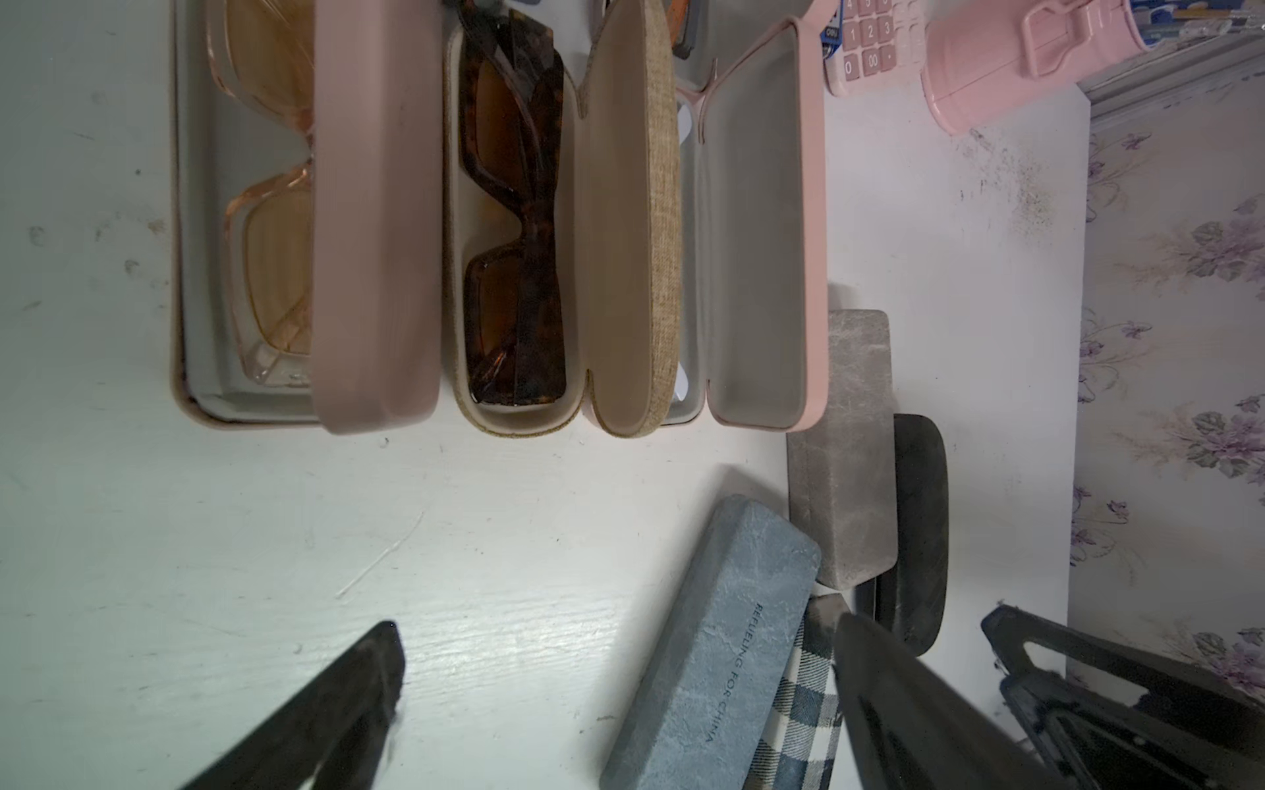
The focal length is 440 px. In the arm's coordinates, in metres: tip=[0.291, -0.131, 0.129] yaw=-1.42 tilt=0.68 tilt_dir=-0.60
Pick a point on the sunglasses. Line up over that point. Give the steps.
Sunglasses: pixel (512, 205)
Where the gripper would land: (498, 510)
Gap right in the picture ≈ 0.002 m
Gap up in the picture ≈ 0.125 m
Picture right, in the arm's axes = (cos(yaw), sin(yaw)) = (cos(-1.42), sin(-1.42)) = (0.150, -0.989)
Picture up, in the arm's axes = (-sin(yaw), cos(yaw)) = (0.989, 0.150)
Move = gap right × picture right + gap up × picture up = 0.002 × (0.150, -0.989) + 0.125 × (0.989, 0.150) = (0.124, 0.017) m
Goal = tip + move = (0.291, -0.131) + (0.124, 0.017) = (0.415, -0.114) m
Length of the move = √(0.124² + 0.017²) = 0.125 m
Already lined up (within 0.02 m)? 0.125 ≥ 0.02, so no
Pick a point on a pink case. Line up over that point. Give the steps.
Pink case: pixel (375, 220)
Where the gripper would land: (498, 510)
Gap right in the picture ≈ -0.048 m
Gap up in the picture ≈ 0.092 m
Picture right, in the arm's axes = (cos(yaw), sin(yaw)) = (cos(-1.42), sin(-1.42)) = (0.150, -0.989)
Picture up, in the arm's axes = (-sin(yaw), cos(yaw)) = (0.989, 0.150)
Move = gap right × picture right + gap up × picture up = -0.048 × (0.150, -0.989) + 0.092 × (0.989, 0.150) = (0.084, 0.061) m
Goal = tip + move = (0.291, -0.131) + (0.084, 0.061) = (0.375, -0.070) m
Length of the move = √(0.084² + 0.061²) = 0.104 m
Already lined up (within 0.02 m)? 0.104 ≥ 0.02, so no
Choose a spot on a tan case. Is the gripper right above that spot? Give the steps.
Tan case: pixel (630, 238)
Where the gripper would land: (498, 510)
Gap right in the picture ≈ 0.036 m
Gap up in the picture ≈ 0.105 m
Picture right, in the arm's axes = (cos(yaw), sin(yaw)) = (cos(-1.42), sin(-1.42)) = (0.150, -0.989)
Picture up, in the arm's axes = (-sin(yaw), cos(yaw)) = (0.989, 0.150)
Move = gap right × picture right + gap up × picture up = 0.036 × (0.150, -0.989) + 0.105 × (0.989, 0.150) = (0.109, -0.020) m
Goal = tip + move = (0.291, -0.131) + (0.109, -0.020) = (0.400, -0.151) m
Length of the move = √(0.109² + (-0.020)²) = 0.111 m
Lined up (within 0.02 m)? 0.111 ≥ 0.02, so no
